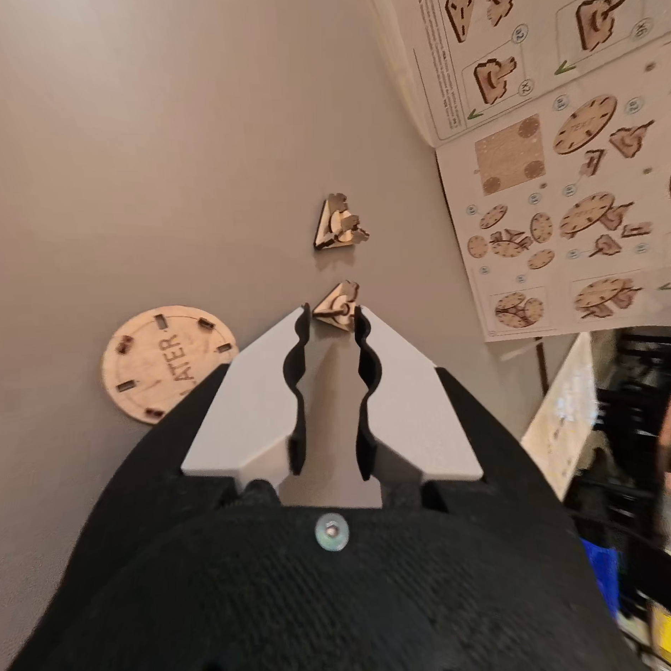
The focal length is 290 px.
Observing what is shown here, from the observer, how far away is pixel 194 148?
0.409ft

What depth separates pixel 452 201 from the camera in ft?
0.753

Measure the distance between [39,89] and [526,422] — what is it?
48.0 cm

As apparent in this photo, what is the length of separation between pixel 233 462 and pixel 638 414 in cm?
267.8

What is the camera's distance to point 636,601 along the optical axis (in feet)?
8.261

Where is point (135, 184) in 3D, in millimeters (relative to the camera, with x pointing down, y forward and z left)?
(-60, 113, 80)

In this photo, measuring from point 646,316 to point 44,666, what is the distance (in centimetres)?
33.6

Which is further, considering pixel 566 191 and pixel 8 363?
pixel 566 191

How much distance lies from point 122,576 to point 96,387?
0.092m

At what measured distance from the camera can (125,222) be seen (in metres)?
0.113

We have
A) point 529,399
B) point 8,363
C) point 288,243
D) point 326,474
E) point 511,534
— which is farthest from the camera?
point 529,399

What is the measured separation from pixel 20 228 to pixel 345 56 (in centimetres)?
18.2

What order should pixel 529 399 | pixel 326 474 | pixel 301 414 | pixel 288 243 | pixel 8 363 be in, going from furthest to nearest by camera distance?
1. pixel 529 399
2. pixel 326 474
3. pixel 288 243
4. pixel 8 363
5. pixel 301 414

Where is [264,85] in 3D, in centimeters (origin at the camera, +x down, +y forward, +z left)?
(-12.2, 13.9, 3.5)

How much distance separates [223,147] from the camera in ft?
0.431

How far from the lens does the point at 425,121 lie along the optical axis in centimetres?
20.4

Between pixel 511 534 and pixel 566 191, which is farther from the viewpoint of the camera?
pixel 566 191

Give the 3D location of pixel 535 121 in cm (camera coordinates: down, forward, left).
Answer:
(-13.7, 18.4, -12.8)

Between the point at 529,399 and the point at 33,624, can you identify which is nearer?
the point at 33,624

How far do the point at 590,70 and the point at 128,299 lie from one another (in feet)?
0.880

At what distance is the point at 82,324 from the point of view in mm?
108

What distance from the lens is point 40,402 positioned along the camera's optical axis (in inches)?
4.07

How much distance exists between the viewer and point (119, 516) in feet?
0.181
